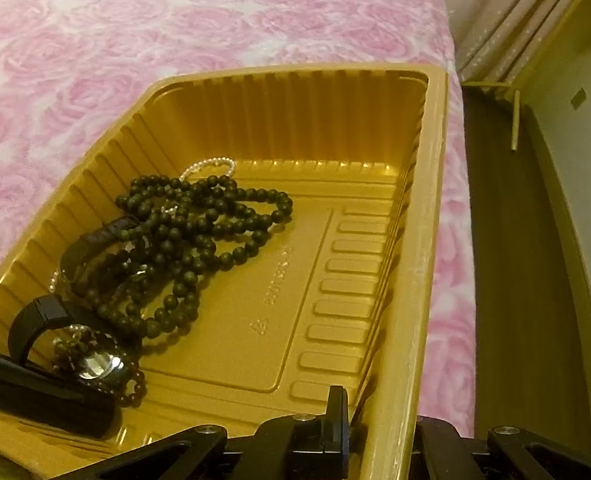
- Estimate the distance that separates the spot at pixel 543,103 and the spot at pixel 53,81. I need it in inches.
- Straight line: 79.3 inches.
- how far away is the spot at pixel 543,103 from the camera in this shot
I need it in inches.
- 68.8 inches, roughly.
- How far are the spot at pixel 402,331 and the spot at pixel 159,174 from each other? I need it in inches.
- Roughly 9.0 inches.
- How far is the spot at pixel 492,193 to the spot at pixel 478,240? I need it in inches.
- The distance is about 10.9 inches.
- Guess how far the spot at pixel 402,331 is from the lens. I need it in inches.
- 4.4 inches from the camera.
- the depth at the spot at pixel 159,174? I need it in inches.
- That's 11.5 inches.
